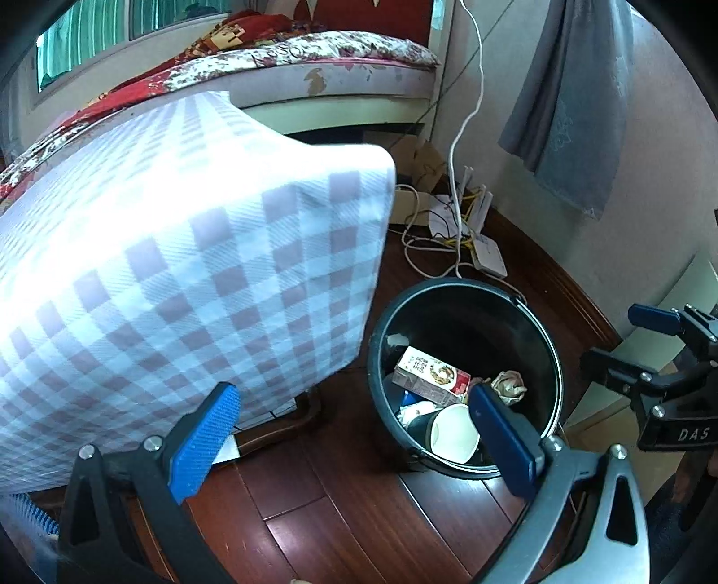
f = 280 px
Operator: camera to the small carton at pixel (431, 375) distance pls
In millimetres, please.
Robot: 371
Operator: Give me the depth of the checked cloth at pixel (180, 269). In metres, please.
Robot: 0.095
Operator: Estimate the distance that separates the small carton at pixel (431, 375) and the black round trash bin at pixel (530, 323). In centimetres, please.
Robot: 15.7
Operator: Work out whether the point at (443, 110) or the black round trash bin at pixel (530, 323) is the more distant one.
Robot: point at (443, 110)
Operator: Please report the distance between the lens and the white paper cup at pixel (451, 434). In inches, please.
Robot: 10.3
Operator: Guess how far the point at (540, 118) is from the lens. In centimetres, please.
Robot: 38.7
